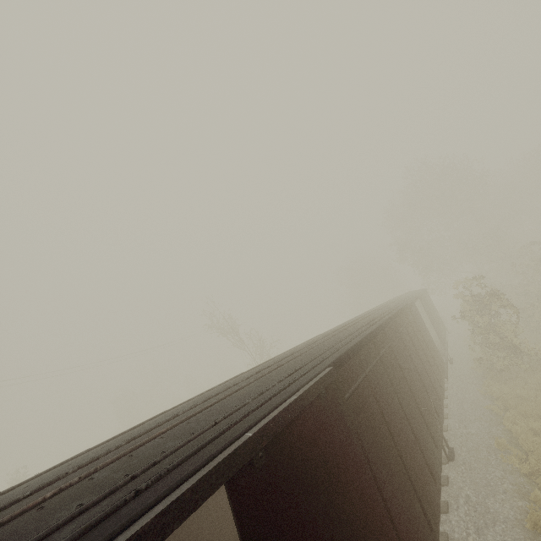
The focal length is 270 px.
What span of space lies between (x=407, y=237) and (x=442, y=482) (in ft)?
105

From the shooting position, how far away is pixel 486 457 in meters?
8.43

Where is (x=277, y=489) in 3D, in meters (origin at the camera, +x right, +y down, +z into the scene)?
(0.07, 2.11, 2.60)

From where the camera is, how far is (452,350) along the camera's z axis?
66.7ft

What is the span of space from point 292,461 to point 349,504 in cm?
119

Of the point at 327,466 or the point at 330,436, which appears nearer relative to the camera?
the point at 327,466

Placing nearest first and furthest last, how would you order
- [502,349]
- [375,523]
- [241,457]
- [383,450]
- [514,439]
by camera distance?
[241,457], [375,523], [383,450], [514,439], [502,349]

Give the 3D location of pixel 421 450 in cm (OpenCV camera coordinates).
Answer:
(337, 402, 605)

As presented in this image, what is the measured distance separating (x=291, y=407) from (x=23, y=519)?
229 centimetres

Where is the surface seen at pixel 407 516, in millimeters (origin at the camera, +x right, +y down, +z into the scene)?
(2204, 3965, 4367)

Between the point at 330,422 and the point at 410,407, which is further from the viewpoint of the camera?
the point at 410,407

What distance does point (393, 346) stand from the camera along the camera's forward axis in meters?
7.95

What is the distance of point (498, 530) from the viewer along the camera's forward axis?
6055 millimetres

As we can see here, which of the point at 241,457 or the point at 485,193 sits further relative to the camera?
the point at 485,193

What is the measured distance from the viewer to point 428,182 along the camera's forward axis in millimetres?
31500

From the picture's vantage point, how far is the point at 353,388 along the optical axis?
4.72 metres

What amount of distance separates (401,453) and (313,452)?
301 centimetres

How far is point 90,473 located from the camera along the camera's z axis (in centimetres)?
233

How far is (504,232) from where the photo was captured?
29.0m

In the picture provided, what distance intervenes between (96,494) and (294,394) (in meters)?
2.10

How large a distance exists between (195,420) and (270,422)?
98 cm

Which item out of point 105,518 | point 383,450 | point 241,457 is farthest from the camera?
point 383,450

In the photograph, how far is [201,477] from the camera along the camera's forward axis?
1.96 m
